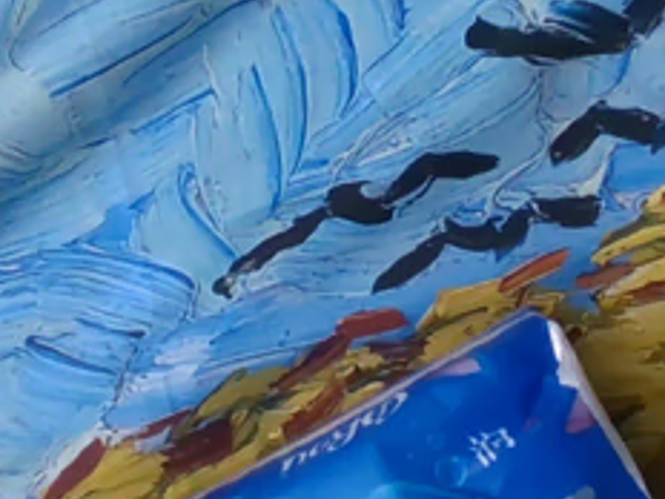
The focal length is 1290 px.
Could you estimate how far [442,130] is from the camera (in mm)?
415

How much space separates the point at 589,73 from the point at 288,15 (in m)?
0.099

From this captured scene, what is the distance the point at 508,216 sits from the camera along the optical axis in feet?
1.370

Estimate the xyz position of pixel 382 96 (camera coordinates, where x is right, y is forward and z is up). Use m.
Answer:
(0.016, 0.415, 0.050)

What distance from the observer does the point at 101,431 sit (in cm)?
41.9

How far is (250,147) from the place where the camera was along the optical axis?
0.416m

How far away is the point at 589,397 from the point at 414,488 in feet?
0.195

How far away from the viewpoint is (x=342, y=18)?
1.358 feet

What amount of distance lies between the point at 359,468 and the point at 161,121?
0.419 ft

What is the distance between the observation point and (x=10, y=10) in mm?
410

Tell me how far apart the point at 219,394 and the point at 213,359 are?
11 millimetres

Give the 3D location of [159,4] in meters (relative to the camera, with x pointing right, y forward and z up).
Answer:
(-0.056, 0.410, 0.078)

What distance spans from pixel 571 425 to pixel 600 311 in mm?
55

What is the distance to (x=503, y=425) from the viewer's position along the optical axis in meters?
0.380

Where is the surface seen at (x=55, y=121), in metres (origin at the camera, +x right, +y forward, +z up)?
(-0.088, 0.411, 0.041)

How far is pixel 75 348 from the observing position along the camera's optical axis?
0.419 metres

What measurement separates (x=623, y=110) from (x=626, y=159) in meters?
0.016

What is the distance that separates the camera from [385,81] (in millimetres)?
415
